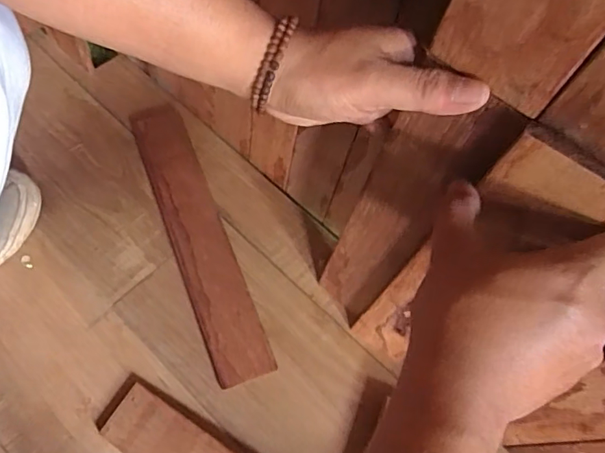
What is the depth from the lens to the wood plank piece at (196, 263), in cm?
62.2
